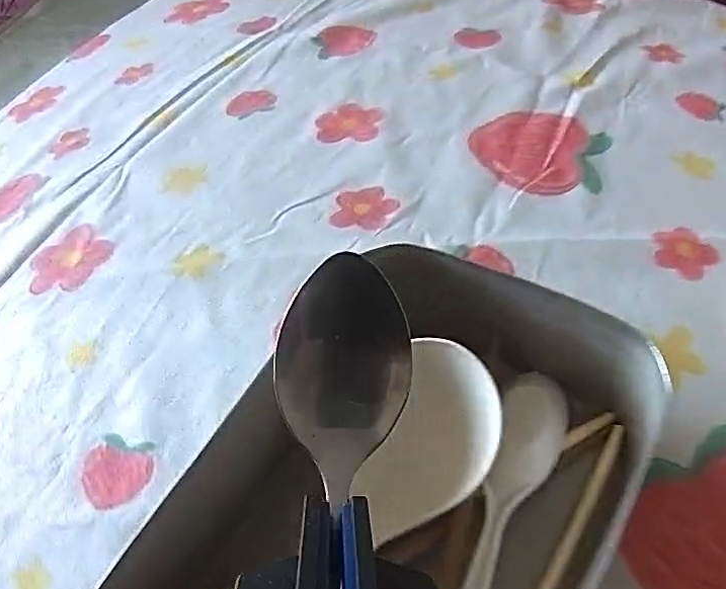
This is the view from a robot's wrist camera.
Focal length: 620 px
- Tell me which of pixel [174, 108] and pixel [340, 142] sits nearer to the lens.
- pixel [340, 142]
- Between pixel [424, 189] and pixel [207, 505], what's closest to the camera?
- pixel [207, 505]
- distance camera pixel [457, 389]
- approx. 7.7 inches
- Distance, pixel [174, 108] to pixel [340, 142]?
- approx. 5.6 inches
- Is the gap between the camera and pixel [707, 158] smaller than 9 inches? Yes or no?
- no
